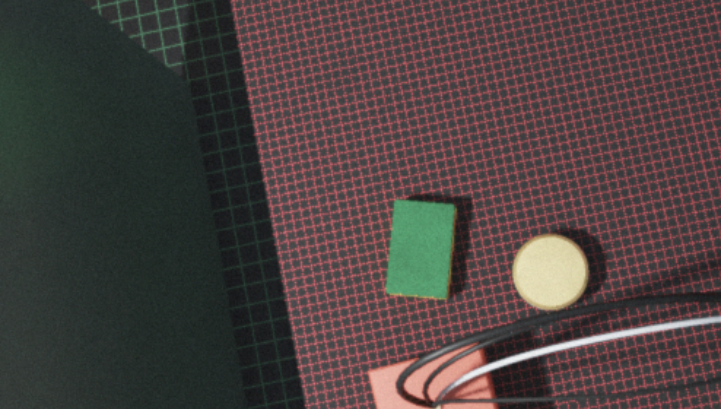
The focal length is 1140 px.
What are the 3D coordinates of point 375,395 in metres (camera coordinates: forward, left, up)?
(1.232, -0.017, -0.204)

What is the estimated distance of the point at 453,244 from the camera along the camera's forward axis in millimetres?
1320

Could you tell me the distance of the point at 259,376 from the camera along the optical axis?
209.4cm

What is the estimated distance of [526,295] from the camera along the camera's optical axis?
1273 millimetres

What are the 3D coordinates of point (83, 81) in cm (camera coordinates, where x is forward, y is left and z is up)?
(159.2, 37.9, 17.0)

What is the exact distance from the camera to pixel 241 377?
2.09m

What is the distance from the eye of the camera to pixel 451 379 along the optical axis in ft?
4.01

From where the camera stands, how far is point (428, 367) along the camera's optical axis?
122.7 cm

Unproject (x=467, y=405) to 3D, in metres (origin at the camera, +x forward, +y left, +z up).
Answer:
(1.217, -0.114, -0.214)

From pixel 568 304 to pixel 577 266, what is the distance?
0.04 metres

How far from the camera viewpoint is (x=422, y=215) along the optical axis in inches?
51.32

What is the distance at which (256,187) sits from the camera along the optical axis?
2.14 meters

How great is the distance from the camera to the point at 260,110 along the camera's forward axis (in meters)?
1.38
